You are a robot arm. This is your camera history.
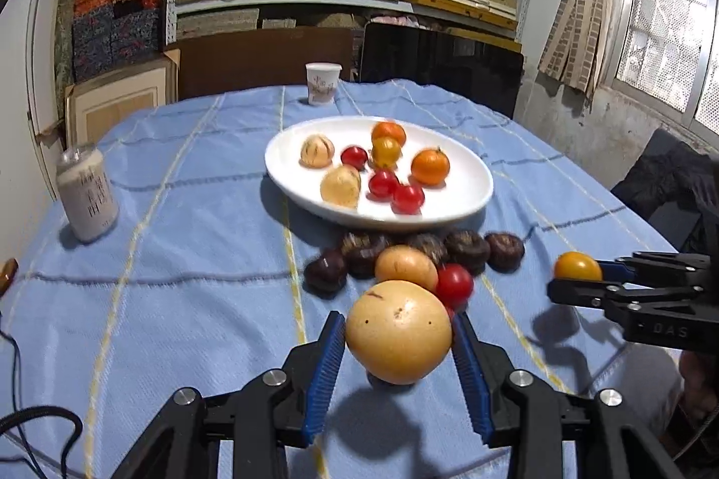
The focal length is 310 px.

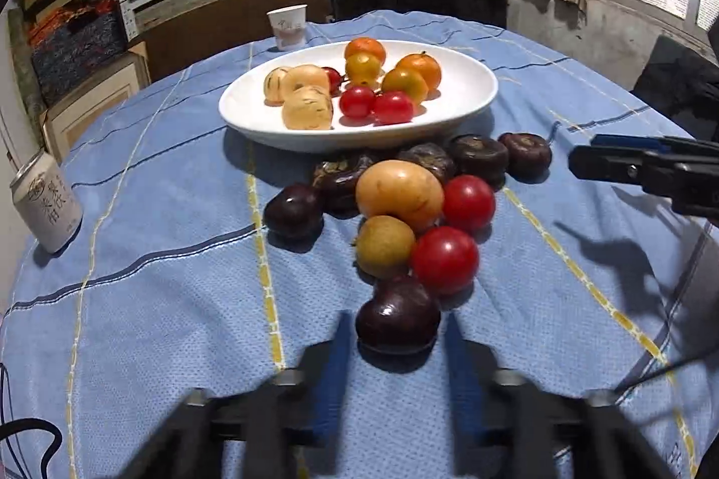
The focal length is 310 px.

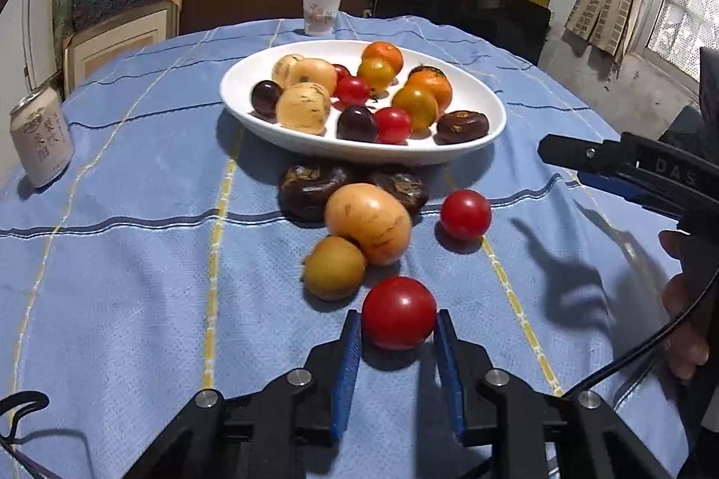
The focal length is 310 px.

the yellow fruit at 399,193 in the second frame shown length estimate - 0.043 m.
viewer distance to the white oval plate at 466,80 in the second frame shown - 0.280 m.
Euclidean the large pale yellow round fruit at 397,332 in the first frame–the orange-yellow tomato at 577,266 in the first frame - 0.151 m.
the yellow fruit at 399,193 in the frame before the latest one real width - 0.028 m.
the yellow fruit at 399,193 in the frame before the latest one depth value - 0.140 m.
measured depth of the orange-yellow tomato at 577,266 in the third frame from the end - 0.188 m.
